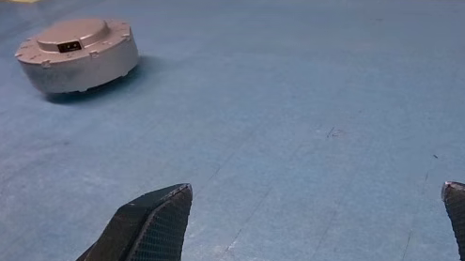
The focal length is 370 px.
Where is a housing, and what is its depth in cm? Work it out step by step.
Pixel: (74, 69)
Opposite edges: (25, 73), (133, 34)
Size in the image = √((133 − 25)² + (73 − 34)²) = 115 px
Physical size ≈ 9.8 cm
Depth = focal length × physical size / size in the image = 370 × 9.8 / 115 = 31.5 cm
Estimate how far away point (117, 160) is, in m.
0.270
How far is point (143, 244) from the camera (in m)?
0.072
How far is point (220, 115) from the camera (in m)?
0.299
